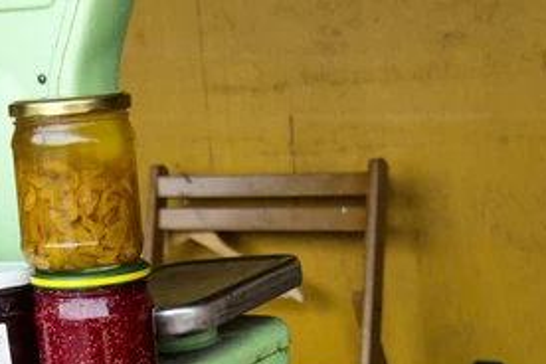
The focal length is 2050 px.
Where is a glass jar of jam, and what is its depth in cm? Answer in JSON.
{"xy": [76, 182], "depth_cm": 150.8}
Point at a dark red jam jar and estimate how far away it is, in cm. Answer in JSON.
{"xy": [97, 351], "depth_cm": 151.5}
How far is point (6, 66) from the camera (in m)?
1.587
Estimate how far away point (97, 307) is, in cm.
150.7
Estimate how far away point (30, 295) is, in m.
1.554
